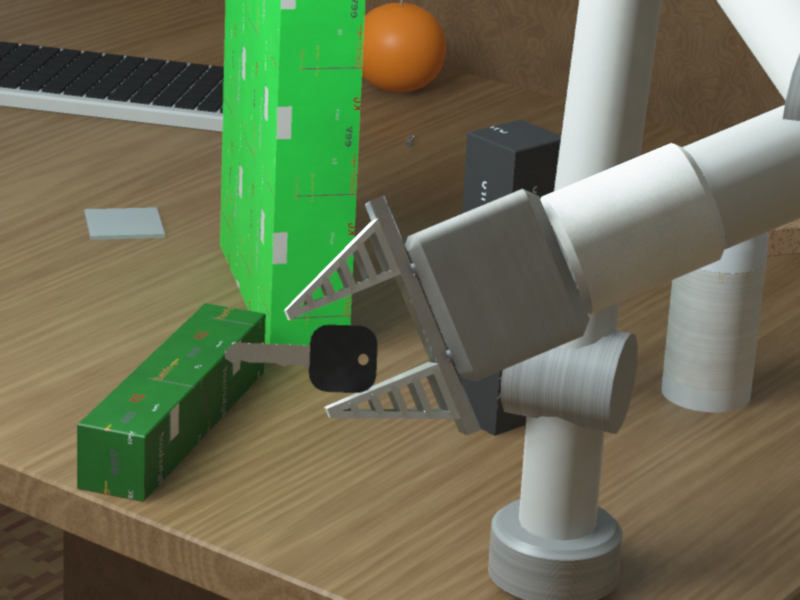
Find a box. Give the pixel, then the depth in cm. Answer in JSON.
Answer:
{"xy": [167, 404], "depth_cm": 144.1}

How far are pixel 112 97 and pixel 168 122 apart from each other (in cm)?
5.3

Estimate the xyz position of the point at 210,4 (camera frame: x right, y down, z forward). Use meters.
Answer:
(-0.182, -0.284, 2.391)

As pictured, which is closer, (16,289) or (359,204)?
(16,289)

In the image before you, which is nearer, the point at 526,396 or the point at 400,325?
the point at 526,396

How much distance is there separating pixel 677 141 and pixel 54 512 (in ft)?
2.578

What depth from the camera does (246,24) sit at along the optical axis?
1.637 metres

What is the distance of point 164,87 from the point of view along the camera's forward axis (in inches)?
81.25

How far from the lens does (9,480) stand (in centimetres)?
145.7

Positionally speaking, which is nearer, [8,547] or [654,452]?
[654,452]

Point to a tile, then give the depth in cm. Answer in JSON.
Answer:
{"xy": [124, 223], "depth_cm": 180.9}

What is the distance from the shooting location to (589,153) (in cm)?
126.8

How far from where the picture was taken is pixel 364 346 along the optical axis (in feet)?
2.996

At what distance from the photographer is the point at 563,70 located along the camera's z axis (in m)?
2.175

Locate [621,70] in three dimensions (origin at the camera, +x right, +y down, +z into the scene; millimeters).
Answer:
(112, -116, 1258)

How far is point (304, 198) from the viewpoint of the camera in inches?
61.77

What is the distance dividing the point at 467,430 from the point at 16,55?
50.71 inches

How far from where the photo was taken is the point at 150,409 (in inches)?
56.45

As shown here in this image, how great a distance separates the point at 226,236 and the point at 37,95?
0.351 m
